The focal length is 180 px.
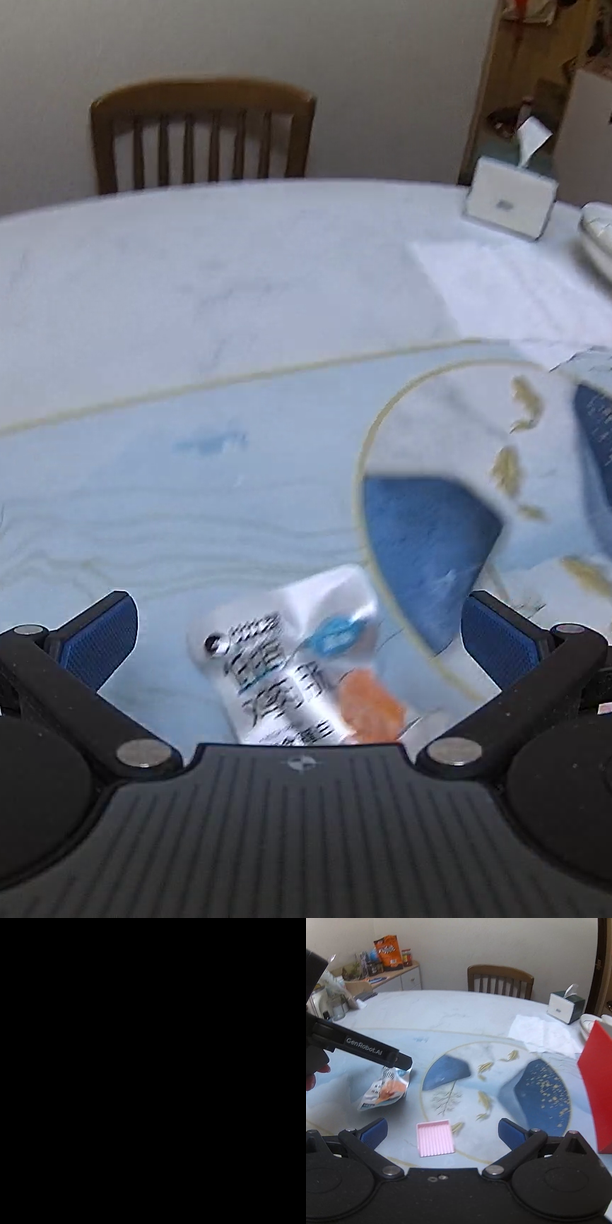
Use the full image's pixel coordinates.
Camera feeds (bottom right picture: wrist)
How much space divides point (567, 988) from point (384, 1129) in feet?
4.54

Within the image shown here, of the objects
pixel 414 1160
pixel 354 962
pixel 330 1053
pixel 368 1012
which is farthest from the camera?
pixel 354 962

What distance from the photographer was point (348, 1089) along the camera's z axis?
26.1 cm

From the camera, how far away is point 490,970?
1.03 metres

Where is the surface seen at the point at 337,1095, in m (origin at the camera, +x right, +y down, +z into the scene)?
(-0.209, 0.041, 0.251)

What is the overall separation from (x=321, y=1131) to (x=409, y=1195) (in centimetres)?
25.5

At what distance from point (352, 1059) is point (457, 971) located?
1065 mm

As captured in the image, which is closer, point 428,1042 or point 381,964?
point 428,1042

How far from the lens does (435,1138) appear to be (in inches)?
8.05

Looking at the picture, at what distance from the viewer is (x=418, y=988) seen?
1.17 metres

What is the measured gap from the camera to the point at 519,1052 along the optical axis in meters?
0.34

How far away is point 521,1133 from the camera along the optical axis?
9.8 centimetres

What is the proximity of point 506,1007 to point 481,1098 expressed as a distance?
0.37 m

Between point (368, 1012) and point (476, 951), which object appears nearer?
point (368, 1012)

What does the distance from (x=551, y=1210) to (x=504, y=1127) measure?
0.284 ft

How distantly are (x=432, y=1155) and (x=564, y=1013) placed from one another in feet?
1.70

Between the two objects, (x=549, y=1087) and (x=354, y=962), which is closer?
(x=549, y=1087)

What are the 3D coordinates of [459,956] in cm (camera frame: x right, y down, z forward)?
(1.9, -79.4, 103.4)

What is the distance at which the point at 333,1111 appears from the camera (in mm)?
225

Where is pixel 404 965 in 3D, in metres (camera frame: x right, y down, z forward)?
(-0.364, -0.749, 1.033)

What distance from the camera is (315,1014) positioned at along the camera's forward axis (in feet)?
1.21

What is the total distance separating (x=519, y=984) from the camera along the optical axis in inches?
40.00

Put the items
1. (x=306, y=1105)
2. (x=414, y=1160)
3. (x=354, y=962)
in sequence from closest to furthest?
(x=414, y=1160)
(x=306, y=1105)
(x=354, y=962)
